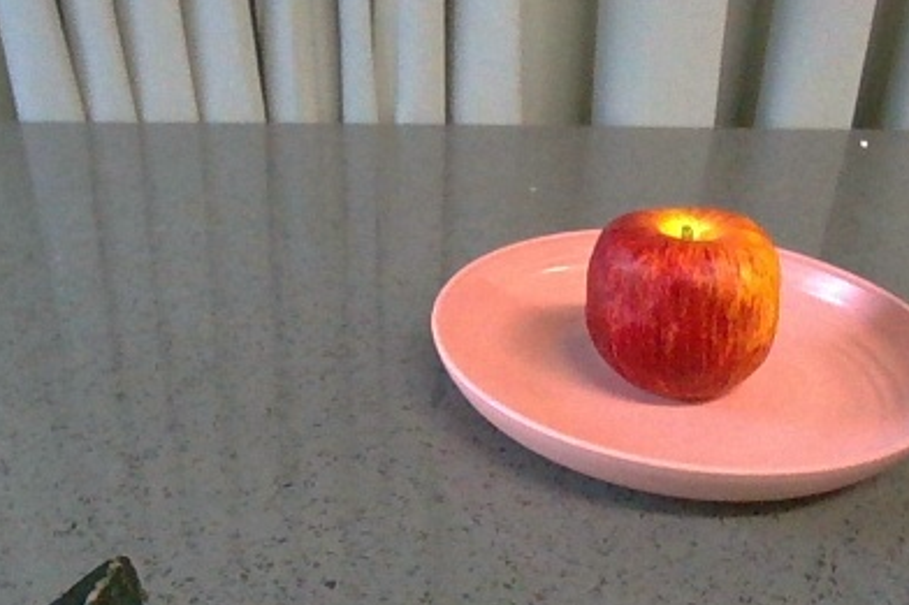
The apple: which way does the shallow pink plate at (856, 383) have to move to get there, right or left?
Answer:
left
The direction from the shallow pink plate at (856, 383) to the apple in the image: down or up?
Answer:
up
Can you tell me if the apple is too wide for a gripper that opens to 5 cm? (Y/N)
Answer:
Y
